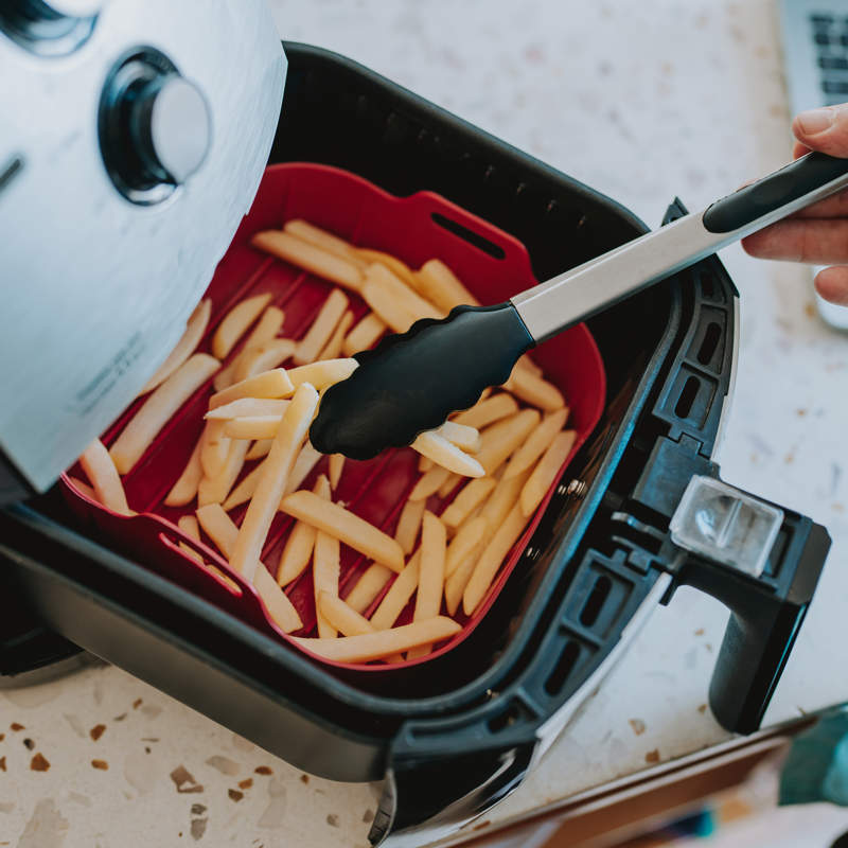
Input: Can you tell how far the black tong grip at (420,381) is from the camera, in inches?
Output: ~22.0 inches.
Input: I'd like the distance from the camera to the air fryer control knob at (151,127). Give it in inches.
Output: ~18.0 inches.
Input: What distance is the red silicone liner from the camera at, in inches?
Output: ~26.1 inches.
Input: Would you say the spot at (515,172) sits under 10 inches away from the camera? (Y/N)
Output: N.
